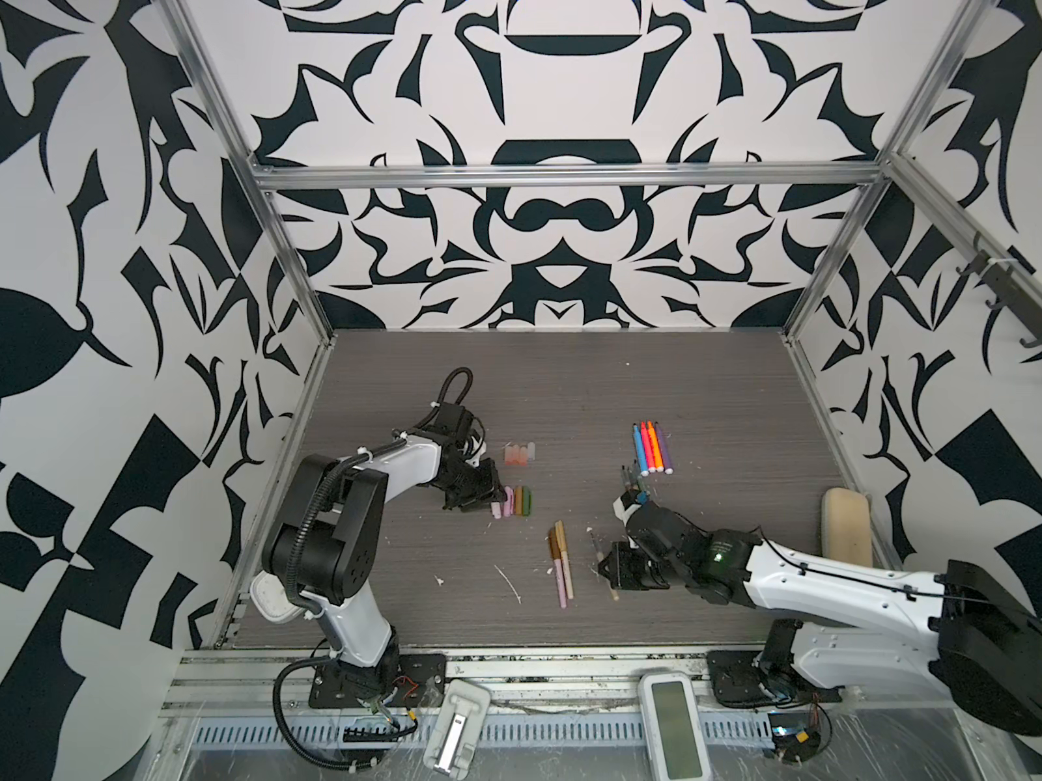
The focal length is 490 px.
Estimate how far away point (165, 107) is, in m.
0.769
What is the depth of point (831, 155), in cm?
93.7
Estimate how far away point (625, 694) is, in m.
0.743
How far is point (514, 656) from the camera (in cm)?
78.4
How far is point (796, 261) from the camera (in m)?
1.129
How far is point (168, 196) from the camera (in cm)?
75.2
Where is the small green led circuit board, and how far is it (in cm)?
(793, 733), 71.9 cm
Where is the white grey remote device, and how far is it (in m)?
(456, 735), 0.689 m
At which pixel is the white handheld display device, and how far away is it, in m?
(675, 735), 0.670 m
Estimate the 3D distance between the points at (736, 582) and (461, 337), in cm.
89.1
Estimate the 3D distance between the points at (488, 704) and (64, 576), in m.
0.558
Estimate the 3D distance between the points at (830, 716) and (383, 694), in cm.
63.9
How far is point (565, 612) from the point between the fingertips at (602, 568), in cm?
9.6
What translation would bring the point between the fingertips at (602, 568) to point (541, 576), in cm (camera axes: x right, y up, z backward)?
-9.9, -3.1, -4.4
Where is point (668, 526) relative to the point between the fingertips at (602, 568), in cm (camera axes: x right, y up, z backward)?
6.0, 12.5, 18.7
